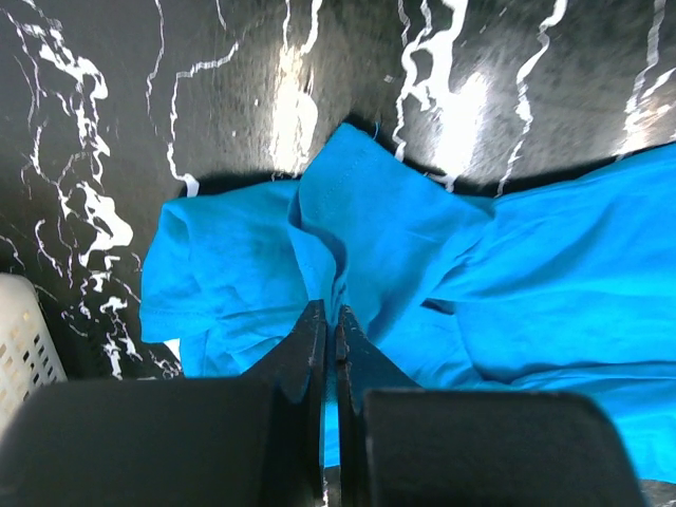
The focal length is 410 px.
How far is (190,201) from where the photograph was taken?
0.644ft

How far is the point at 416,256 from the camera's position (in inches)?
7.43

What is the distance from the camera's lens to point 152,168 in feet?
0.68

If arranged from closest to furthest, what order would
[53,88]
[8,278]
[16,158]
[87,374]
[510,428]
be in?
[510,428], [53,88], [16,158], [8,278], [87,374]

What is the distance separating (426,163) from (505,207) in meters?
0.04

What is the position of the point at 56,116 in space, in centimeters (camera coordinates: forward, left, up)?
(19.8, 13.8, 6.9)

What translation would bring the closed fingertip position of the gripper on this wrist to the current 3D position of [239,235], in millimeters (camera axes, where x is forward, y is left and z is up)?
(43, 45, 30)

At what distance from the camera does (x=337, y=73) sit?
172mm

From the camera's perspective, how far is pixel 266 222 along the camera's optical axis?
0.634ft

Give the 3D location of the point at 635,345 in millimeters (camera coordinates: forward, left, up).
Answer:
(222, -161, -48)

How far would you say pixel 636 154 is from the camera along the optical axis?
0.570 ft

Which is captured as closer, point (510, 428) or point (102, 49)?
point (510, 428)

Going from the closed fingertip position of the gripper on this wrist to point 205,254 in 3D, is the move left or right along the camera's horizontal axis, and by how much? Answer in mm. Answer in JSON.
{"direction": "left", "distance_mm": 60}

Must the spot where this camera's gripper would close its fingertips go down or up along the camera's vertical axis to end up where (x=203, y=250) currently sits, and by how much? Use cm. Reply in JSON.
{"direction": "up", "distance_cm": 2.2}

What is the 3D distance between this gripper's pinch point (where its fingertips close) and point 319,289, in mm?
25

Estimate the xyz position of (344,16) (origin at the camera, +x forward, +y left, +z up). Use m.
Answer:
(0.160, -0.002, 0.095)

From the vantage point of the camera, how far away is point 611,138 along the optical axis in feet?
0.57

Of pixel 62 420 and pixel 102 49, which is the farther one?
pixel 102 49

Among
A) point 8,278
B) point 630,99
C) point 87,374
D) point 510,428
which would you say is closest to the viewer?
point 510,428

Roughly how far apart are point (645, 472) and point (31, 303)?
0.41 m

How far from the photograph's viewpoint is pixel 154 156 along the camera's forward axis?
20.4 cm

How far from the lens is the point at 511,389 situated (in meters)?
0.24

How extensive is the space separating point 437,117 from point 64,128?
0.589 feet

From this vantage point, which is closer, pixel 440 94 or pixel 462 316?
pixel 440 94

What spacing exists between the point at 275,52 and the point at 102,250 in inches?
6.13

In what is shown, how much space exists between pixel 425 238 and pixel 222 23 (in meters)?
0.12

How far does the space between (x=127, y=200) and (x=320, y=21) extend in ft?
0.45
